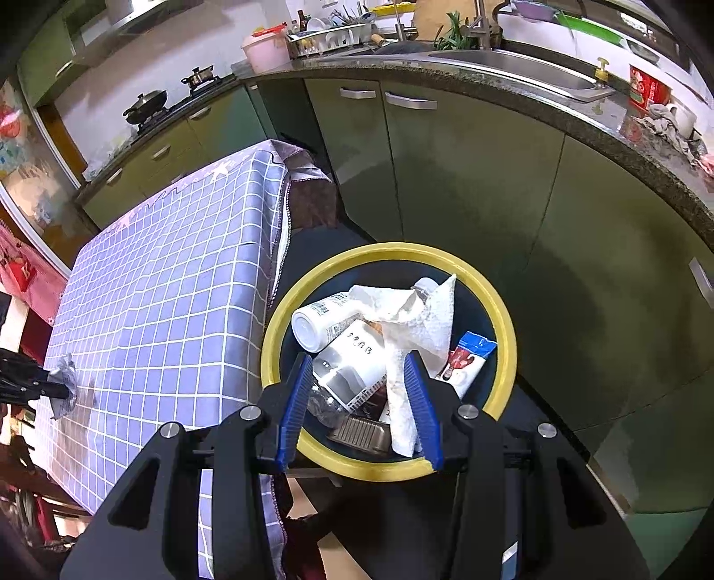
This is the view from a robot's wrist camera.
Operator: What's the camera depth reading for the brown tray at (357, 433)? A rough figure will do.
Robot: 9 inches
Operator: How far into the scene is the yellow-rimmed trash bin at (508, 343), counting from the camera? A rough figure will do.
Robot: 8 inches
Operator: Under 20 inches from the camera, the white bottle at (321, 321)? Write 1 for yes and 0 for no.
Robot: 1
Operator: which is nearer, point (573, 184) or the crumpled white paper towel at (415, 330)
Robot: The crumpled white paper towel at (415, 330)
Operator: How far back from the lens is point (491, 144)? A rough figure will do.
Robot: 14 inches
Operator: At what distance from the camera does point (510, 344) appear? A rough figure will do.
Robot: 8 inches
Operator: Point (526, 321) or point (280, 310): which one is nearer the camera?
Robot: Point (280, 310)
